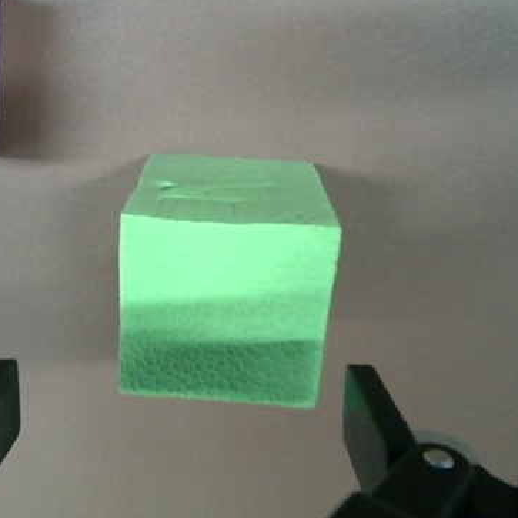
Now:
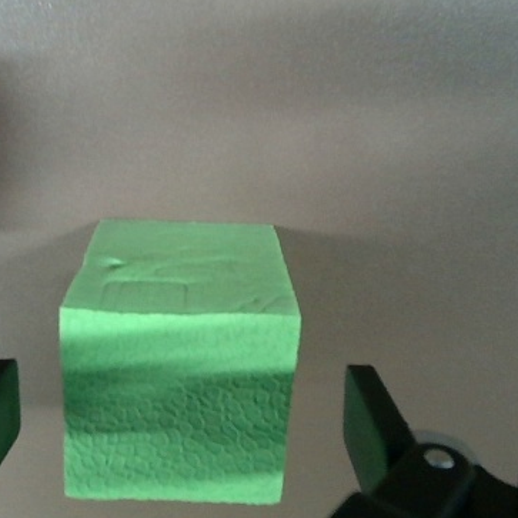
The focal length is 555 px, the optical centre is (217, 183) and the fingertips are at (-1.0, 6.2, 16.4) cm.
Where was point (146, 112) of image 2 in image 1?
[196, 52]
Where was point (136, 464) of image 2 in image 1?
[184, 365]
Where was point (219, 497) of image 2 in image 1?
[258, 398]
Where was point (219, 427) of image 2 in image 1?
[262, 332]
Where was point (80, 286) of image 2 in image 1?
[138, 199]
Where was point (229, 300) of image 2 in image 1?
[274, 214]
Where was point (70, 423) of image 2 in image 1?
[126, 321]
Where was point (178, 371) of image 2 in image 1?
[227, 277]
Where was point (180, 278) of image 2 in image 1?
[228, 198]
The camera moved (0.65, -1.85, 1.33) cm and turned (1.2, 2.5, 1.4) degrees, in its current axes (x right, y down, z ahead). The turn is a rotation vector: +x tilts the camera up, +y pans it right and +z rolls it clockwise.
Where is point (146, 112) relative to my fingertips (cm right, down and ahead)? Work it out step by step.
Same point in image 1: (196, 52)
Lens distortion: small
Corrected for the turn = (196, 52) rotated by (-1.2, -2.5, -1.4) degrees = (169, 65)
Shift in y = 65 - 112 = -47 px
Pixels from centre = 65 - 183 = -118 px
Depth = (focal length * move down - pixels from centre * move ahead) / shift = (555 * (-1.85) - (-118) * 1.33) / (-47) = (-1026.75 - (-156.94)) / (-47) = -869.81 / (-47) = 18.5 cm
Right of the camera = (x - centre x) * depth / focal length = (146 - 217) * 18.5 / 555 = -2.4 cm
Down from the camera = (y - centre y) * depth / focal length = (112 - 183) * 18.5 / 555 = -2.4 cm
Offset = (right, down, depth) - fingertips = (-2.4, -2.4, 18.5) - (-1.0, 6.2, 16.4) = (-1.4, -8.6, 2.1) cm
If I closed now, would that point be between the fingertips? no
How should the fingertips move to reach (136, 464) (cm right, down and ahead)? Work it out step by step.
Same point in image 1: (184, 365)
Lens distortion: small
Corrected for the turn = (184, 365) rotated by (-1.2, -2.5, -1.4) degrees = (164, 380)
Shift in y = 380 - 464 = -84 px
Pixels from centre = 380 - 183 = 197 px
Depth = (focal length * move down - pixels from centre * move ahead) / shift = (555 * (-1.85) - 197 * 1.33) / (-84) = (-1026.75 - 262.01) / (-84) = -1288.76 / (-84) = 15.3 cm
Right of the camera = (x - centre x) * depth / focal length = (136 - 217) * 15.3 / 555 = -2.2 cm
Down from the camera = (y - centre y) * depth / focal length = (464 - 183) * 15.3 / 555 = 7.7 cm
Offset = (right, down, depth) - fingertips = (-2.2, 7.7, 15.3) - (-1.0, 6.2, 16.4) = (-1.2, 1.5, -1.1) cm
If I closed now, would that point be between the fingertips? maybe
